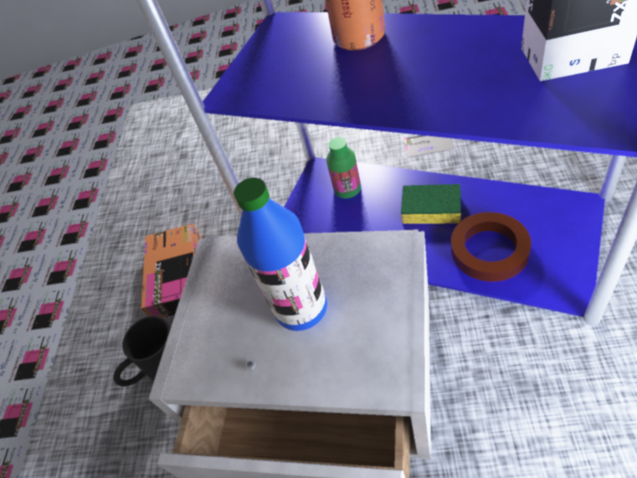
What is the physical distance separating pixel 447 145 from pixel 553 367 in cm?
45.2

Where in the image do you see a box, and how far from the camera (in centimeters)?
(166, 269), 87.2 centimeters

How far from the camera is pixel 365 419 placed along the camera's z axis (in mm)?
677

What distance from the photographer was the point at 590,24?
52.7cm

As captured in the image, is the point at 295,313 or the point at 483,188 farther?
the point at 483,188

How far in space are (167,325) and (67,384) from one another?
8.40 inches

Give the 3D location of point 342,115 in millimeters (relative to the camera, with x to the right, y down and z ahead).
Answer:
(28, -143, 607)

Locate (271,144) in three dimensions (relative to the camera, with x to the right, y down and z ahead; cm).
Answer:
(-9.7, -19.5, 108.0)

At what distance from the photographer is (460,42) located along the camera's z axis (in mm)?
649

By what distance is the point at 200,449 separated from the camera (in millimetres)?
642

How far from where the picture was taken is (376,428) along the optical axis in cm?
66.8

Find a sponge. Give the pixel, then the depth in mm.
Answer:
[431, 203], 851 mm

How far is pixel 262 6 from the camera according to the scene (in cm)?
77.8

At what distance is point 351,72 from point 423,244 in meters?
0.233

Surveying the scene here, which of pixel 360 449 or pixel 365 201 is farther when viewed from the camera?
pixel 365 201

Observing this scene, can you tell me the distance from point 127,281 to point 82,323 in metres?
0.101

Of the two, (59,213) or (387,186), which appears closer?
(387,186)

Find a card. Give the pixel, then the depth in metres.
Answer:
[426, 145], 0.988 metres

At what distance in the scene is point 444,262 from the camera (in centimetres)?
81.4

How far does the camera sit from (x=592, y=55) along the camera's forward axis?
1.822ft
